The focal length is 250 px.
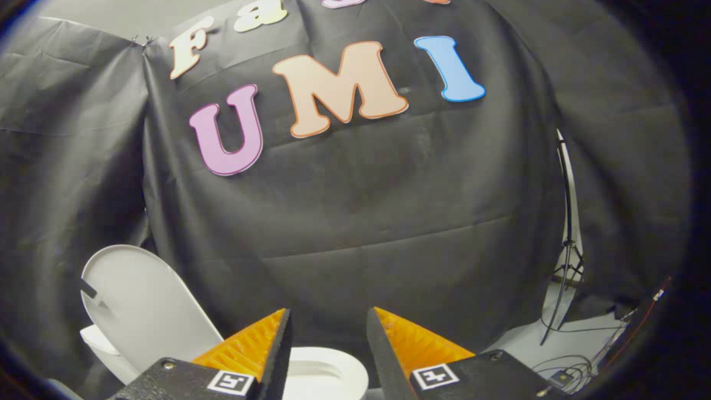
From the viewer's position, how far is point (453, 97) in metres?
0.605

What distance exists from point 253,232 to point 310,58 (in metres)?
0.627

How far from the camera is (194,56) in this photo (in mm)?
667

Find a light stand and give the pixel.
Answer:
[569, 246]

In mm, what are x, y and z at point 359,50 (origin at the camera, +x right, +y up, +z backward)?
(24, 518, -619)

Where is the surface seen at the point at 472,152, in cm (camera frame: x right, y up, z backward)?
(32.1, 14.6, -61.1)

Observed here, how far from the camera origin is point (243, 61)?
64.5cm

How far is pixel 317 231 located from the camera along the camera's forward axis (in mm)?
642

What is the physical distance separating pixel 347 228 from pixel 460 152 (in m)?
0.381

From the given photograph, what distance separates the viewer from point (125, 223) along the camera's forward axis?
0.553 m

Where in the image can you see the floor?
(525, 344)

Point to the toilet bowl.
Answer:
(325,395)

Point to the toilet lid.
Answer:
[149,306]

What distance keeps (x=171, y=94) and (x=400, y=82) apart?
858mm

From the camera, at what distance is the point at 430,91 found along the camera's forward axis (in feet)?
2.015

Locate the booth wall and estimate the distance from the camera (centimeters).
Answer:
[371,225], 63.3 centimeters

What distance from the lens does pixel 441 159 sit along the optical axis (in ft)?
2.032

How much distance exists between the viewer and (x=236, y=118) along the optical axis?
2.150ft

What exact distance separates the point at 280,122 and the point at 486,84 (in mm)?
631
